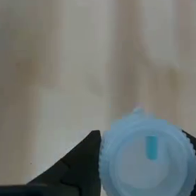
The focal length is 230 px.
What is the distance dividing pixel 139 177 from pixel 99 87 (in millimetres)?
208

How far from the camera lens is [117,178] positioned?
0.074 meters

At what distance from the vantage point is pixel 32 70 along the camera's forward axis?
297 mm

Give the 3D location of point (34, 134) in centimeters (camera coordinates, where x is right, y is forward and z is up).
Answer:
(-7.5, 27.6, -4.3)

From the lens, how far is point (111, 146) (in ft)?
0.248

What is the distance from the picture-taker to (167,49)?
277mm

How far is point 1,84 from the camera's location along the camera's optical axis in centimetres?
29.8

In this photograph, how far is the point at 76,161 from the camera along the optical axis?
7.3 cm

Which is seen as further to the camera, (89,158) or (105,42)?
(105,42)

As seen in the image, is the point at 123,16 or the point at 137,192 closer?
the point at 137,192

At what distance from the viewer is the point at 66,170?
0.220ft

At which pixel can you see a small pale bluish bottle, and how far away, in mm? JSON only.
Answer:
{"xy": [147, 163], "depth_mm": 75}

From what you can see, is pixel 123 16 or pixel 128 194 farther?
pixel 123 16

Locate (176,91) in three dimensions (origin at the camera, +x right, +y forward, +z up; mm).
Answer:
(92, 263, 7)

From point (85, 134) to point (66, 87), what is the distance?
0.062 meters

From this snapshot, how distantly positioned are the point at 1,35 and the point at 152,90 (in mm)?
213

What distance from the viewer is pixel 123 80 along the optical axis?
0.276 m

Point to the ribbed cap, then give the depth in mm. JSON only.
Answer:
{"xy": [114, 183], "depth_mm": 74}

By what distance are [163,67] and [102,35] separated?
8.8 cm
